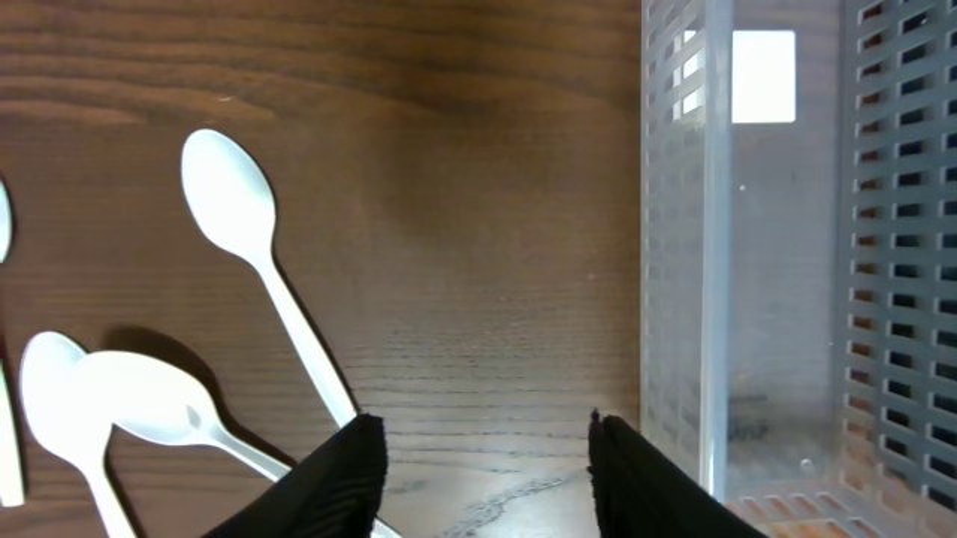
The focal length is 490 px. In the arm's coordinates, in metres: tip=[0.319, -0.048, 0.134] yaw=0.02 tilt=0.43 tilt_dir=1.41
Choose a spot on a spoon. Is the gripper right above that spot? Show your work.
Spoon: pixel (71, 428)
Where the gripper would land: (455, 328)
Offset right in the image ≈ -0.179 m
Offset up in the image ≈ -0.048 m
Image right, in the arm's axes = (cos(yaw), sin(yaw)) = (cos(0.02), sin(0.02)) = (1.000, 0.020)
Image up, in the arm's axes = (-sin(yaw), cos(yaw)) = (-0.020, 1.000)
Move = offset right × image right + offset up × image up = -0.179 × (1.000, 0.020) + (-0.048) × (-0.020, 1.000) = (-0.178, -0.052) m
New position = tip + move = (0.319, -0.048) + (-0.178, -0.052) = (0.141, -0.100) m
Length of the move = √((-0.178)² + (-0.052)²) = 0.185 m
Lined up (within 0.02 m)? 0.185 ≥ 0.02, so no
